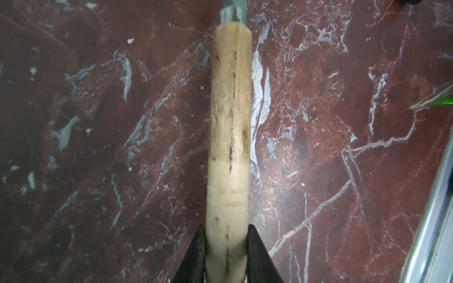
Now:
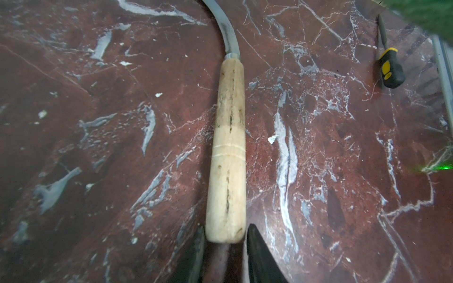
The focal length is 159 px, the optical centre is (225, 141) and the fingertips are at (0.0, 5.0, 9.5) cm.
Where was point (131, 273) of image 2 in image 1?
[131, 188]
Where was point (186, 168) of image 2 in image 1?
[164, 114]
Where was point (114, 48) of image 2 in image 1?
out of view
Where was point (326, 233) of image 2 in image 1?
[287, 165]
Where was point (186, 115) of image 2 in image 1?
[160, 61]
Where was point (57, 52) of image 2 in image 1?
[24, 1]
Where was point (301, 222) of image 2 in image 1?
[266, 157]
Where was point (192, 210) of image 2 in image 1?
[171, 148]
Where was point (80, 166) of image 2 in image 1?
[77, 115]
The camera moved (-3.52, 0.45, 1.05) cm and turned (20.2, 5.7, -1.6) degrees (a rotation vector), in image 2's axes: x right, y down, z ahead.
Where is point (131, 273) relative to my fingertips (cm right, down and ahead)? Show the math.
In image 1: (131, 188)
Lens distortion: small
With the camera's turn undone = (131, 188) rotated by (-20.2, -5.7, 1.6) degrees = (83, 263)
Disparity in x = 83 − 131 = -48 px
Pixels from centre = 83 − 225 = -142 px
Depth = (focal length × move right − pixels from centre × move ahead) / disparity = (159 × (-3.52) − (-142) × 1.05) / (-48) = (-559.68 − (-149.1)) / (-48) = -410.58 / (-48) = 8.6 cm
Right of the camera ≈ -5.1 cm
Down from the camera ≈ 6.7 cm
From the fingertips = (right, down, depth) − fingertips = (-5.1, 6.7, 8.6) − (0.0, 5.0, 9.5) = (-5.1, 1.7, -0.9) cm
Between the fingers? no
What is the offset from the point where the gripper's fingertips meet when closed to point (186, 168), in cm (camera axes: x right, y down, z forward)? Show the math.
In image 1: (164, 114)
Lens distortion: small
With the camera's turn undone = (164, 114) rotated by (-20.2, -5.7, 1.6) degrees = (145, 169)
Disparity in x = 145 − 186 = -41 px
Pixels from centre = 145 − 225 = -80 px
Depth = (focal length × move right − pixels from centre × move ahead) / disparity = (159 × (-3.52) − (-80) × 1.05) / (-41) = (-559.68 − (-84)) / (-41) = -475.68 / (-41) = 11.6 cm
Right of the camera = (x − centre x) × depth / focal length = (186 − 225) × 11.6 / 159 = -2.8 cm
Down from the camera = (y − centre y) × depth / focal length = (168 − 141) × 11.6 / 159 = 2.0 cm
From the fingertips = (right, down, depth) − fingertips = (-2.8, 2.0, 11.6) − (0.0, 5.0, 9.5) = (-2.8, -3.0, 2.1) cm
Between the fingers? no
